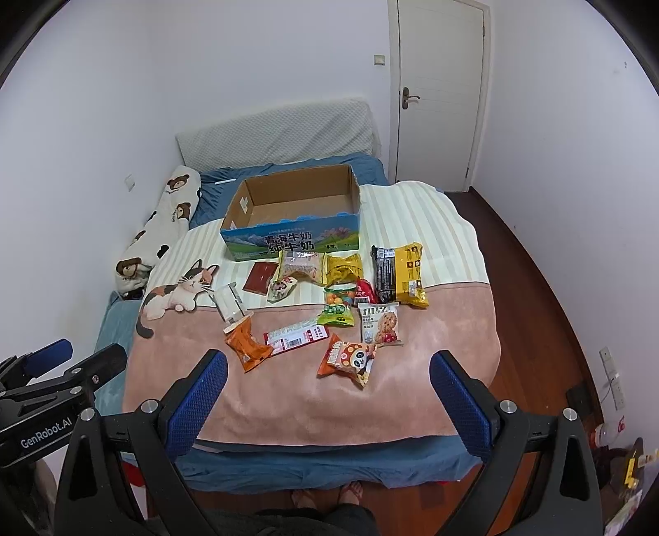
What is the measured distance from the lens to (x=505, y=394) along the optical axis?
1002 mm

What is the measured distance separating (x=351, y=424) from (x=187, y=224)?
1354mm

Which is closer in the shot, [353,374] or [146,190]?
[353,374]

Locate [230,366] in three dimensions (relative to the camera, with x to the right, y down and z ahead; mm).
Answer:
(-211, 186, 493)

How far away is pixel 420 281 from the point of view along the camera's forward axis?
19.84 inches

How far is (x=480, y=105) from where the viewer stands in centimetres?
150.0

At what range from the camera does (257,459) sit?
1.841 feet

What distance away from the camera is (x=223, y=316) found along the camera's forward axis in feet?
1.773

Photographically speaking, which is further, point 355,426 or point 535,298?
point 535,298

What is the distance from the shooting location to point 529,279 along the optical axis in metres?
1.439

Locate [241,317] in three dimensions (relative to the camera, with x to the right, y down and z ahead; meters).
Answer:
(-0.195, 0.084, 0.543)

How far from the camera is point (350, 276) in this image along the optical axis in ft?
1.863

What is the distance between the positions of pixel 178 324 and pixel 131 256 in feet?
2.430

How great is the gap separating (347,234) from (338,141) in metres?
1.468

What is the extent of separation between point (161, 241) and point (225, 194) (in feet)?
1.933

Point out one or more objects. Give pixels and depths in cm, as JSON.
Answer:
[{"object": "orange pack", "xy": [246, 344], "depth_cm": 49.5}, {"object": "black-yellow pack", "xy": [399, 272], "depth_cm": 53.0}, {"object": "cookie pack", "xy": [379, 323], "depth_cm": 49.6}, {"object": "open cardboard box", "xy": [296, 233], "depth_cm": 56.5}, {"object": "white door", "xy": [436, 90], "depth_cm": 144.9}, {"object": "red-white bar", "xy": [296, 336], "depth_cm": 52.0}]

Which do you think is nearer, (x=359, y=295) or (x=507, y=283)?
(x=359, y=295)

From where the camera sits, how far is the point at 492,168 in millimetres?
1751
